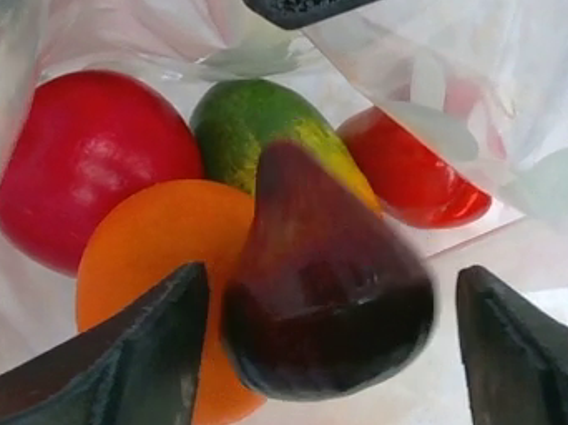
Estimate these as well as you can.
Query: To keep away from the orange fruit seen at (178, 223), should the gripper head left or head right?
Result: right
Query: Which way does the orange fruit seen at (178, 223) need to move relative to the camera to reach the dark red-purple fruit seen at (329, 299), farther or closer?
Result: closer
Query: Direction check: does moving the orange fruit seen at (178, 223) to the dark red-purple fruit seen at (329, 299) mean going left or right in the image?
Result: right
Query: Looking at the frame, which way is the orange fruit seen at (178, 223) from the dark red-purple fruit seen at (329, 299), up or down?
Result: up
